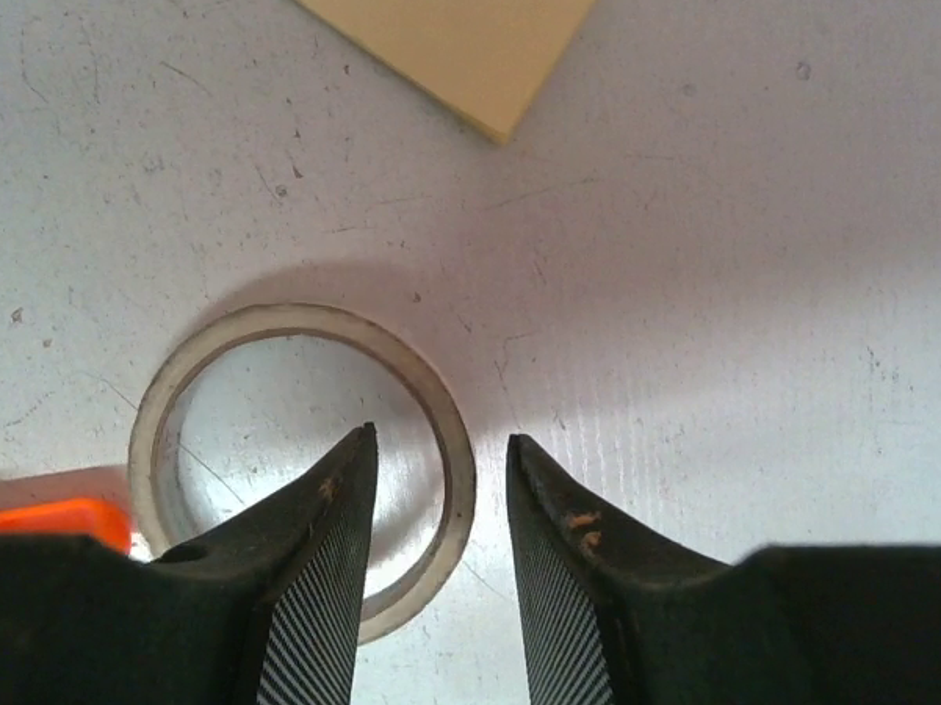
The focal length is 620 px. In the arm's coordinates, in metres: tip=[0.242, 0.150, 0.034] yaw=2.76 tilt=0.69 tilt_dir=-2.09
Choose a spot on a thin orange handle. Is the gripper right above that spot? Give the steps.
Thin orange handle: at (91, 516)
Spot straight below the gripper: (433, 417)
Offset right in the image ~ -0.091 m
Offset up in the image ~ -0.023 m
Image right, in the arm's axes = (cos(yaw), sin(yaw)) = (cos(2.76), sin(2.76)) = (-0.928, 0.372)
Image up, in the arm's axes = (-sin(yaw), cos(yaw)) = (-0.372, -0.928)
Move = offset right * image right + offset up * image up = -0.091 * (-0.928, 0.372) + (-0.023) * (-0.372, -0.928) = (0.093, -0.013) m
Target = tip + move = (0.242, 0.150) + (0.093, -0.013) = (0.335, 0.137) m
Distance to move = sqrt(0.093**2 + (-0.013)**2) = 0.094 m
Lined up (within 0.02 m)? 0.094 >= 0.02, so no
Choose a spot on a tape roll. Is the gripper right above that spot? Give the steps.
Tape roll: at (390, 608)
Spot straight below the gripper: (433, 417)
Offset right in the image ~ -0.012 m
Offset up in the image ~ -0.058 m
Image right, in the arm's axes = (cos(yaw), sin(yaw)) = (cos(2.76), sin(2.76)) = (-0.928, 0.372)
Image up, in the arm's axes = (-sin(yaw), cos(yaw)) = (-0.372, -0.928)
Move = offset right * image right + offset up * image up = -0.012 * (-0.928, 0.372) + (-0.058) * (-0.372, -0.928) = (0.033, 0.049) m
Target = tip + move = (0.242, 0.150) + (0.033, 0.049) = (0.275, 0.199) m
Distance to move = sqrt(0.033**2 + 0.049**2) = 0.059 m
Lined up (within 0.02 m)? 0.059 >= 0.02, so no
